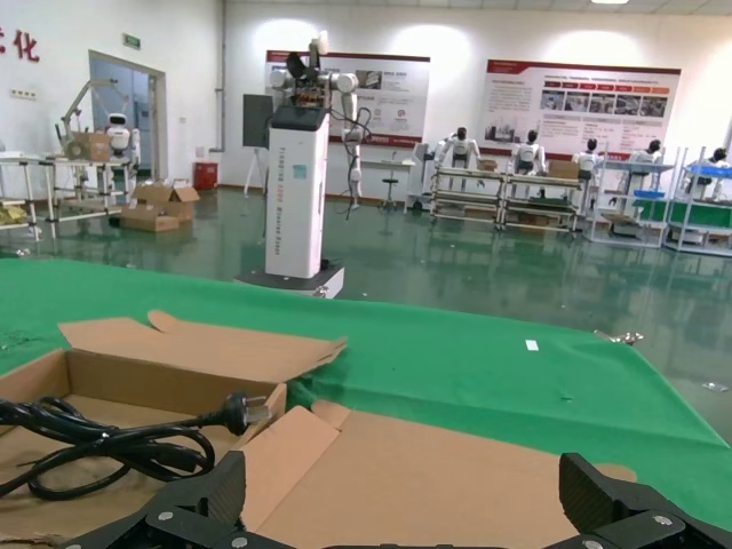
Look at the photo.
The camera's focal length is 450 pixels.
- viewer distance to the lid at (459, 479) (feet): 1.3
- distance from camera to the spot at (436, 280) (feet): 12.4
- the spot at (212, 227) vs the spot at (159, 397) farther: spot at (212, 227)
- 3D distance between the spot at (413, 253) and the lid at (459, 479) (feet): 13.6
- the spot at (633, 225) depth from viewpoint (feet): 19.1
